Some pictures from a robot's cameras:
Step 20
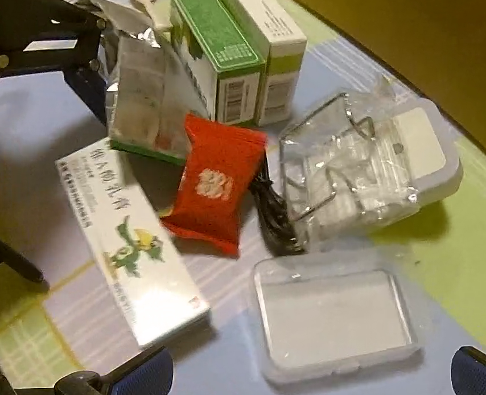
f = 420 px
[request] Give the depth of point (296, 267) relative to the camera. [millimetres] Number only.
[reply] 230
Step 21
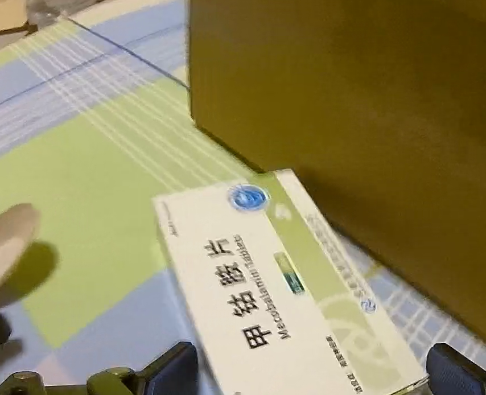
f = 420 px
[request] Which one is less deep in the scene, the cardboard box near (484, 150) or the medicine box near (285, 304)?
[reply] cardboard box
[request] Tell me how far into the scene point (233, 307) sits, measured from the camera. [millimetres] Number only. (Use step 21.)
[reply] 147
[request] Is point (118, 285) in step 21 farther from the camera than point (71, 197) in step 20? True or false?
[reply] False.
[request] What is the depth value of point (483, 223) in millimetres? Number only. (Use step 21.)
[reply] 136
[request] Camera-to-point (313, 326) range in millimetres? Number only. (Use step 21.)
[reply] 142
